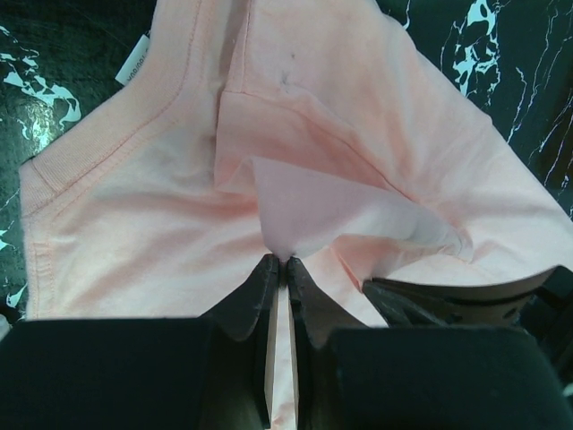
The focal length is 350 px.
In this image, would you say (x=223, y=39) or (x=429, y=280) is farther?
(x=429, y=280)

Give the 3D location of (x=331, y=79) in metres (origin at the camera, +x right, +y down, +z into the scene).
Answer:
(0.027, -0.084, 0.210)

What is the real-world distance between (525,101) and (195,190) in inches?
10.87

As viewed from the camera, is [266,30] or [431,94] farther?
[431,94]

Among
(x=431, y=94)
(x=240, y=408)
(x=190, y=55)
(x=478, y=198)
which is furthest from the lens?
(x=478, y=198)

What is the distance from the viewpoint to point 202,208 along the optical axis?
0.691 feet

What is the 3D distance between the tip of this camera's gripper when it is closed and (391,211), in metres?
0.093

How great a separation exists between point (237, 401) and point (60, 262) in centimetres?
16.4

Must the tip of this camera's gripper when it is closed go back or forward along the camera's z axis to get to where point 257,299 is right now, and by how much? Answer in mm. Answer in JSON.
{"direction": "back", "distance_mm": 54}

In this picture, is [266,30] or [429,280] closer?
[266,30]

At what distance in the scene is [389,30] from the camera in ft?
0.682

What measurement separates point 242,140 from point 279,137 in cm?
2.3

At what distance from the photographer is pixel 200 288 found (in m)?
0.228

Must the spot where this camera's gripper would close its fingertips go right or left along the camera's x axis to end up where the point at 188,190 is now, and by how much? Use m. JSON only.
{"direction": "left", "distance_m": 0.056}

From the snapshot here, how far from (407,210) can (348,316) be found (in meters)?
0.156

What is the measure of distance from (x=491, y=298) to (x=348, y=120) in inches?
5.17

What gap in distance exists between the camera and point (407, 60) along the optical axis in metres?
0.220

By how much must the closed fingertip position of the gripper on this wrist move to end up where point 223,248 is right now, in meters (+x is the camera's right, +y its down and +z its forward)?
(-0.039, 0.000, 0.071)

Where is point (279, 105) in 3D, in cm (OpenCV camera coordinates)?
(-0.5, -6.5, 20.1)

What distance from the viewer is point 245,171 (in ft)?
0.667

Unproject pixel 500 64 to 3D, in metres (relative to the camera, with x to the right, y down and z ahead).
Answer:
(0.161, -0.116, 0.260)

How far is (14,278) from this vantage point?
7.26 inches

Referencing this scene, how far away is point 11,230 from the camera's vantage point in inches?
6.91

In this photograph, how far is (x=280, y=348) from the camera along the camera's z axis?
0.281 metres

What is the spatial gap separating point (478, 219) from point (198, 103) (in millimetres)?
254

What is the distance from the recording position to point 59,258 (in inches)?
7.14

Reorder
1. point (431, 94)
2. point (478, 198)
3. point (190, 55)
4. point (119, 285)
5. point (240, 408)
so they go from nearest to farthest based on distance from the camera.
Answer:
1. point (240, 408)
2. point (190, 55)
3. point (119, 285)
4. point (431, 94)
5. point (478, 198)
